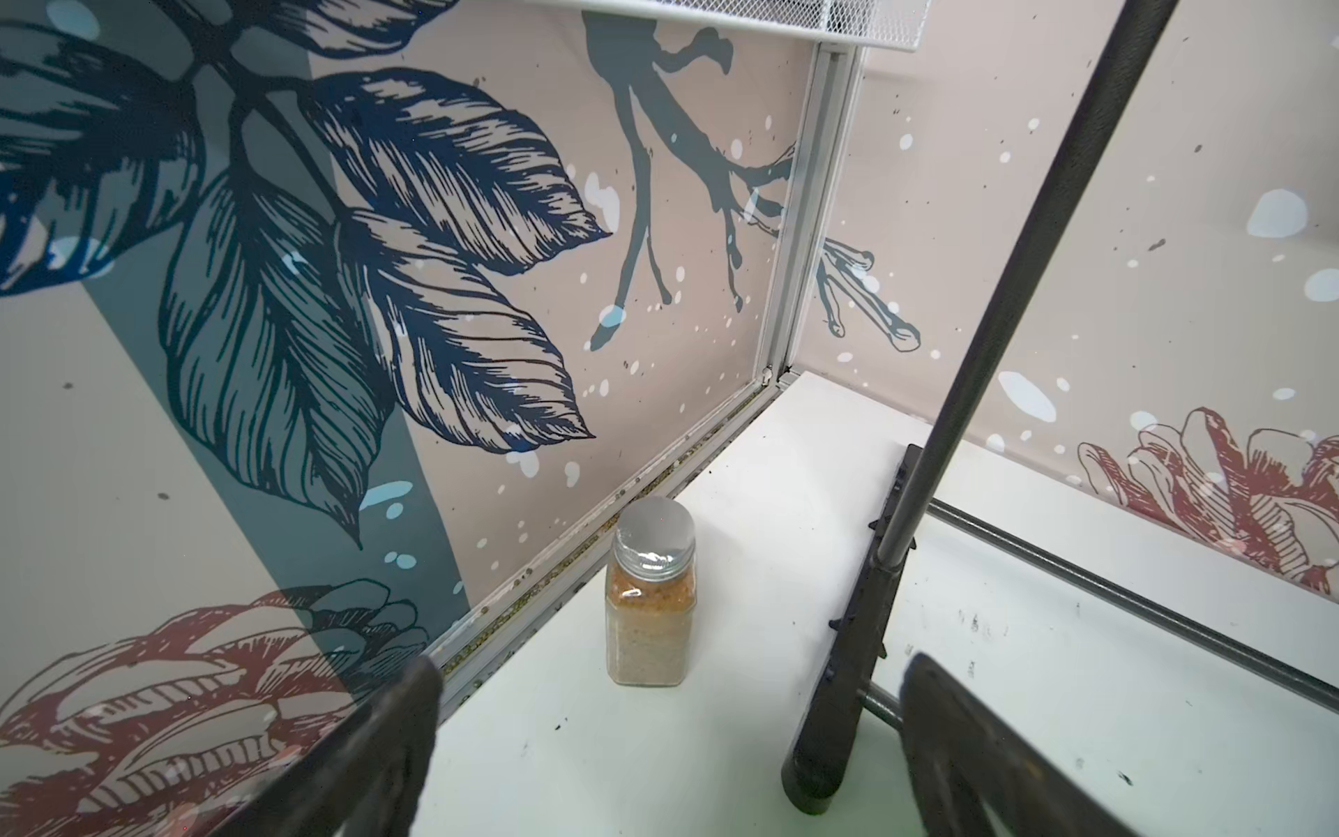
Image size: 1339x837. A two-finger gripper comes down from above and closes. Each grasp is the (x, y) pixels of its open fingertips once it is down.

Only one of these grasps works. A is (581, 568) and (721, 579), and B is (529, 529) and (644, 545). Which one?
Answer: A

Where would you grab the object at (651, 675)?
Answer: [[590, 563], [713, 573]]

